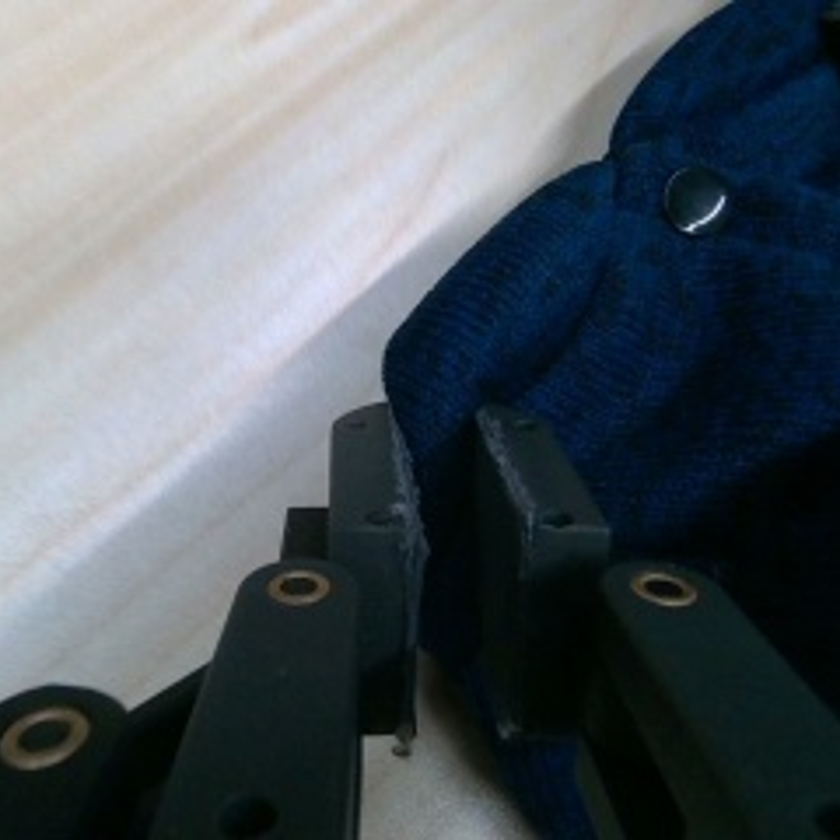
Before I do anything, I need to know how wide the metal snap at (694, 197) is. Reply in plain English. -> The metal snap at (694, 197): about 1 centimeter.
